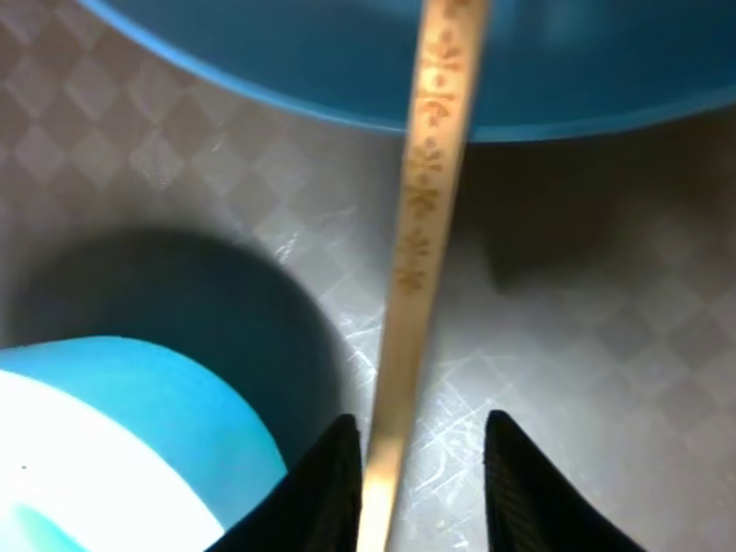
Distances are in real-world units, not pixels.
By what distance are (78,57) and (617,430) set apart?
169 mm

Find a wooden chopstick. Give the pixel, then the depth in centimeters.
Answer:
[423, 201], 6.7 centimeters

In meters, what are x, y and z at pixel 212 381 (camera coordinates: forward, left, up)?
(0.138, 0.042, -0.028)

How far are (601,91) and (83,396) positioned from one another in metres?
0.11

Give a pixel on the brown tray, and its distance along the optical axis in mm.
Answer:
(661, 308), 115 mm

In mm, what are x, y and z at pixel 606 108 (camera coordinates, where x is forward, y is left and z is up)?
(67, -33, 24)

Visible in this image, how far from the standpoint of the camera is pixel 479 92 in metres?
0.08

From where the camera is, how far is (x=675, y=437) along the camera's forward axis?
0.398 ft

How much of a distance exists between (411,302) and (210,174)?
80 mm

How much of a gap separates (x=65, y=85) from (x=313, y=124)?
2.68 inches

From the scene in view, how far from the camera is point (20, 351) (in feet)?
0.39

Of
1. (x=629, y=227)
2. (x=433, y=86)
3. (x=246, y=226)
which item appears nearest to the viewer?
(x=433, y=86)

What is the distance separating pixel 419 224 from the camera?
0.07 m

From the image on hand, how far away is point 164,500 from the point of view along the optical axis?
0.10 m

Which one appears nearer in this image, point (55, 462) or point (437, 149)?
point (437, 149)

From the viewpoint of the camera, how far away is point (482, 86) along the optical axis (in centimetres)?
8.3

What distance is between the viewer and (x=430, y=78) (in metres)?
0.06

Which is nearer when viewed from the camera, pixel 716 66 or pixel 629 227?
pixel 716 66

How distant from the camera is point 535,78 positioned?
0.09m
